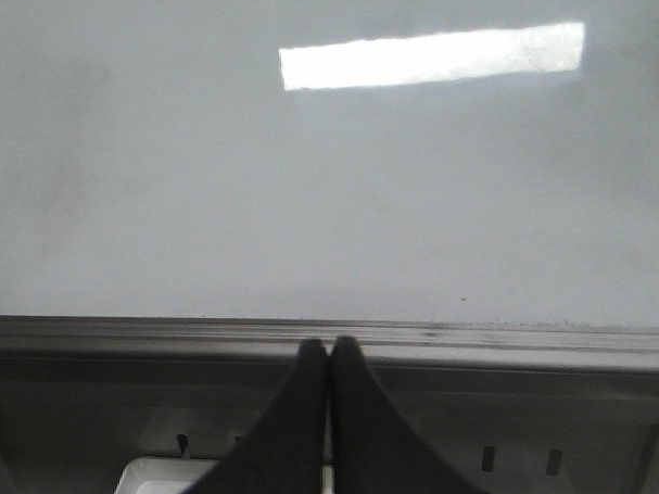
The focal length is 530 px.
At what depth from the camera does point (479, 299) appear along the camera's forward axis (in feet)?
0.825

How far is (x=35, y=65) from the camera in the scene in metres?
0.302

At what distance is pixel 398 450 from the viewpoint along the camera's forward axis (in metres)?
0.073

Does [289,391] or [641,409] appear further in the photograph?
[641,409]

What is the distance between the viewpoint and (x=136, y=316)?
27.1cm

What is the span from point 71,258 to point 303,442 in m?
0.244

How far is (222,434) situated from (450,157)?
23.3 cm

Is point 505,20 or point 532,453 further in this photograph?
point 532,453

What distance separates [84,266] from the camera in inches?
10.96

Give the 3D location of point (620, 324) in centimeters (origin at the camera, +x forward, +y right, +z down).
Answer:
(24.2, 13.1, 3.5)

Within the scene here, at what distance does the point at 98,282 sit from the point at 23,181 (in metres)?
0.073

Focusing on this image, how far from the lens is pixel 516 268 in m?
0.252

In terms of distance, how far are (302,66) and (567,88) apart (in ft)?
0.443

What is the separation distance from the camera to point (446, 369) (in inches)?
9.70

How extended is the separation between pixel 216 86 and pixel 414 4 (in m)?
0.114

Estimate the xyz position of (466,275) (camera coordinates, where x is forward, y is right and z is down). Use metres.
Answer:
(0.254, 0.065, 0.013)

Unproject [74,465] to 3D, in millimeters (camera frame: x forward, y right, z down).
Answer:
(385, -180, 154)

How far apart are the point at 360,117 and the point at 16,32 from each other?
0.207 metres

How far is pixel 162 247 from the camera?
275mm

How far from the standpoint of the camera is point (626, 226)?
0.815 ft

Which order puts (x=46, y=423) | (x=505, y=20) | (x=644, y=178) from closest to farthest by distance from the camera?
(x=644, y=178) → (x=505, y=20) → (x=46, y=423)

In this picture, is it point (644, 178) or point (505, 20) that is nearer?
point (644, 178)

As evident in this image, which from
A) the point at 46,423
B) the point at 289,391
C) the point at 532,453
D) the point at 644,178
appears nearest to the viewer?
the point at 289,391
